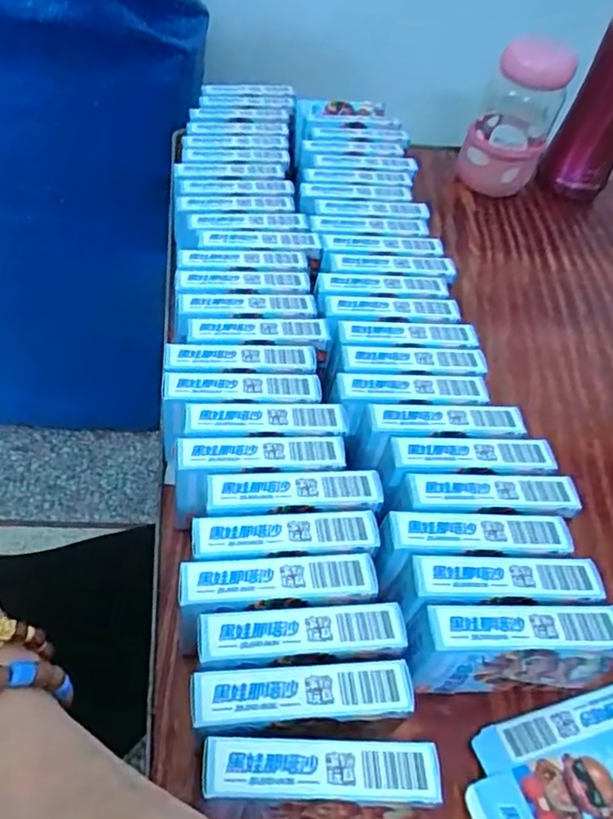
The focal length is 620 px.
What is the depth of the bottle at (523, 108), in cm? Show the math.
Endpoints: (550, 41), (483, 196)
Actual size ≈ 16.3 cm
Size in pixels = √((550 - 483)² + (196 - 41)²) = 169 px
Depth = focal length × actual size / size in pixels = 620 × 16.3 / 169 = 59.8 cm
